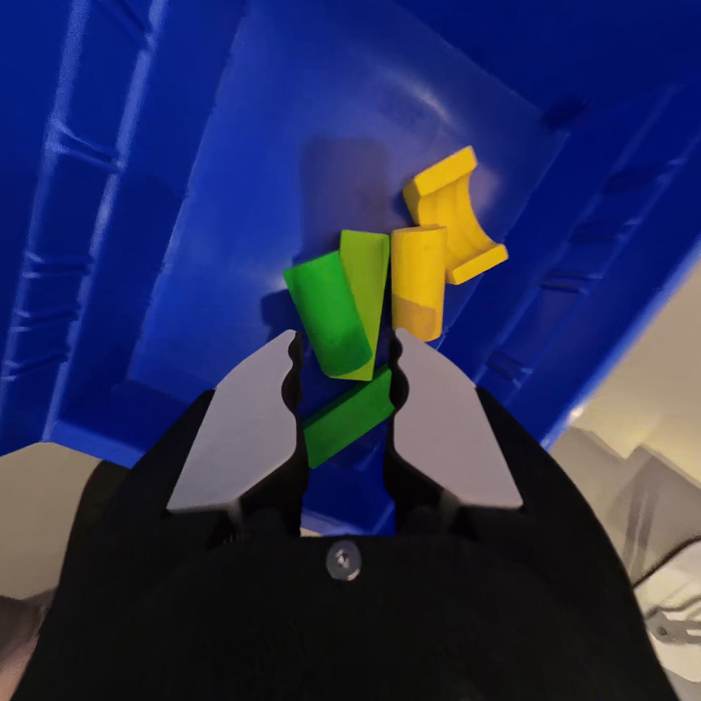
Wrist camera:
the surface at x=278, y=362 range from camera: 0.106 m
distant one of the surface at x=687, y=133, the surface at x=363, y=177: the surface at x=363, y=177
the surface at x=690, y=231 or the surface at x=119, y=541 in front: the surface at x=119, y=541
the surface at x=45, y=463 z distance from camera: 0.220 m
